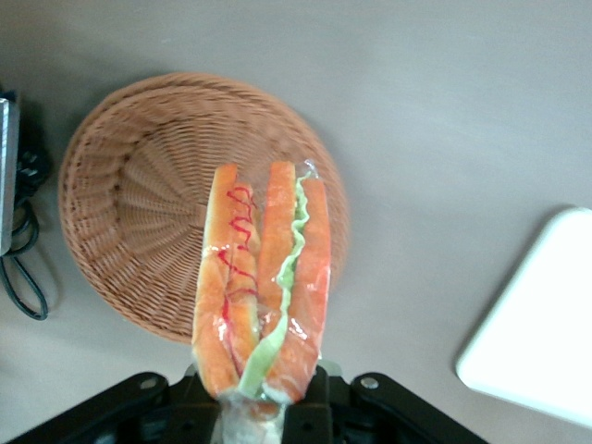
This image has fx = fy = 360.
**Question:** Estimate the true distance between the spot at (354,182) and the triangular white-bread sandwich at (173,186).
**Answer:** I can't tell, because I don't see any triangular white-bread sandwich.

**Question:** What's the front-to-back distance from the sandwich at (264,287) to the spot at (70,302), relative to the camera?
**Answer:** Something like 0.344 m.

